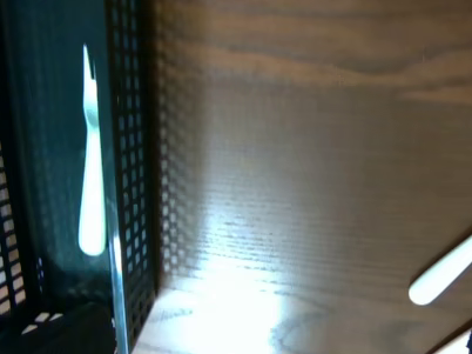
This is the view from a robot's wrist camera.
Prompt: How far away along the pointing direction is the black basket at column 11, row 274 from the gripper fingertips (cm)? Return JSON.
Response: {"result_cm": 16.9}

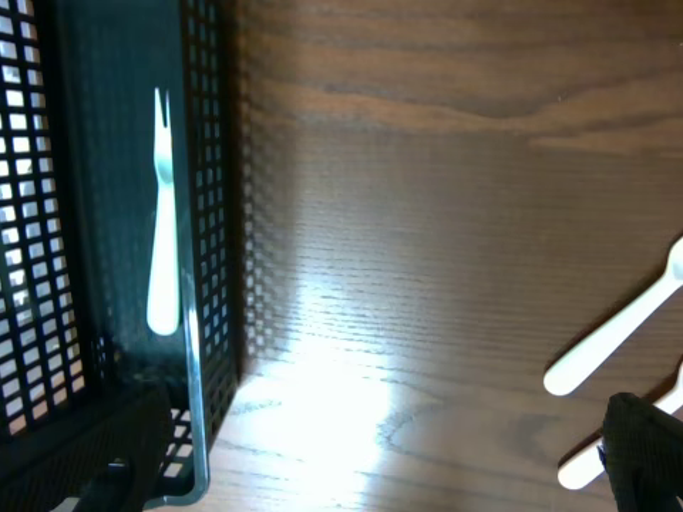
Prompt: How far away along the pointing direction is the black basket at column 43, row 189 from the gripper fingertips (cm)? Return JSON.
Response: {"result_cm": 18.9}

